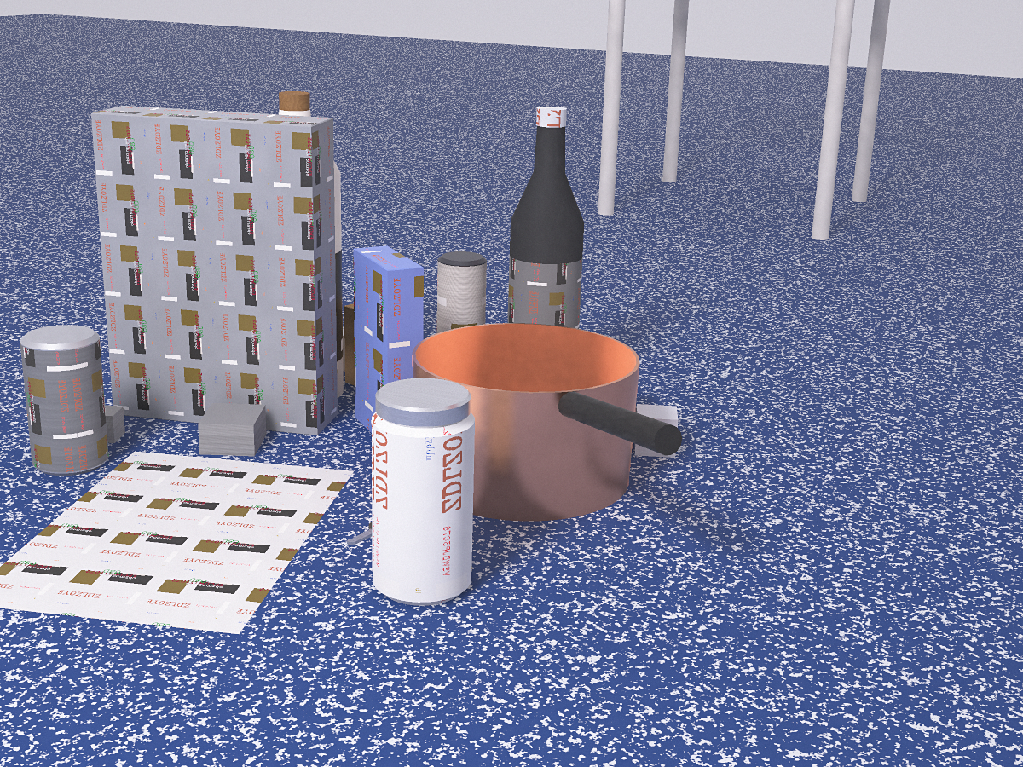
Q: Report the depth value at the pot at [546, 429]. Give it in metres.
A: 1.06 m
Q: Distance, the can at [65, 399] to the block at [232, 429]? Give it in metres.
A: 0.15 m
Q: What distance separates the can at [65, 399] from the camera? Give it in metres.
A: 1.13 m
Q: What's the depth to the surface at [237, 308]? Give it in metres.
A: 1.24 m
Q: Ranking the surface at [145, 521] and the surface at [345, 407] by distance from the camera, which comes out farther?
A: The surface at [345, 407]
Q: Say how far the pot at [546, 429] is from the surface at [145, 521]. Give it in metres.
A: 0.34 m
